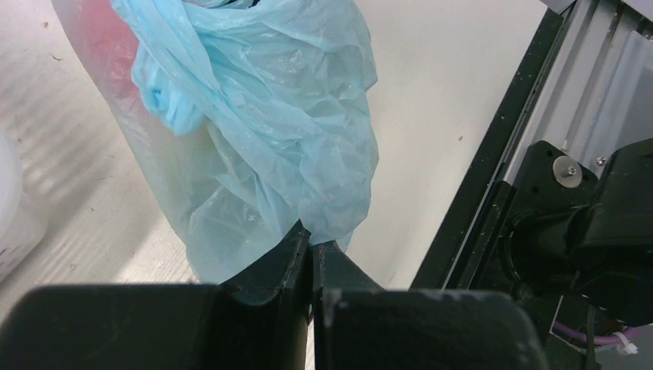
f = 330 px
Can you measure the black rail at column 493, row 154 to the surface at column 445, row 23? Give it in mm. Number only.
133
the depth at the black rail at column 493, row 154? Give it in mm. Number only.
297
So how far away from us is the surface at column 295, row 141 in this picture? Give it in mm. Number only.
129
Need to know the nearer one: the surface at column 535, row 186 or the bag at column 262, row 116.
bag at column 262, row 116
